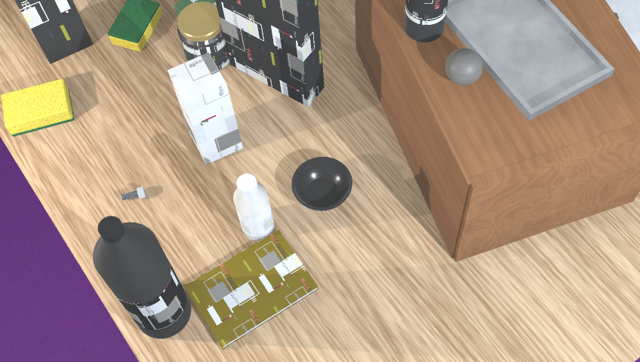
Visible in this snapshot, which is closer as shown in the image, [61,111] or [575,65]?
[575,65]

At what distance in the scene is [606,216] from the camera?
1349mm

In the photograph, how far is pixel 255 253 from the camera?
1.336m

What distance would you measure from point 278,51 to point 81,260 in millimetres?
471

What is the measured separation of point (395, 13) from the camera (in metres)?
1.253

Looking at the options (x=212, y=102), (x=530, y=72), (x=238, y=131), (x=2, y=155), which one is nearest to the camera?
(x=530, y=72)

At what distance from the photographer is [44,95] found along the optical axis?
147.7cm

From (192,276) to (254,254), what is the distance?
10.5 centimetres

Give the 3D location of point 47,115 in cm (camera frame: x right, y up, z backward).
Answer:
(-47.6, 11.4, -145.7)

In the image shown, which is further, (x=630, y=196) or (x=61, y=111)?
(x=61, y=111)

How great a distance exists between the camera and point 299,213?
137.9cm

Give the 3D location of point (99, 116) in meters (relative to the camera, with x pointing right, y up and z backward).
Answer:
(-0.395, 0.115, -1.491)

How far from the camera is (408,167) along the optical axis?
4.625 ft

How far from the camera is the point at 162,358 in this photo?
1272 mm

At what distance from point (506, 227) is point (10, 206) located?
1.450 m

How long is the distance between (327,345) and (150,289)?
29.9cm

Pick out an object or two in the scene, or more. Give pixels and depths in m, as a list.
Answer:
- sponge (37, 107): 1.465 m

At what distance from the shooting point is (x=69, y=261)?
212.3 centimetres
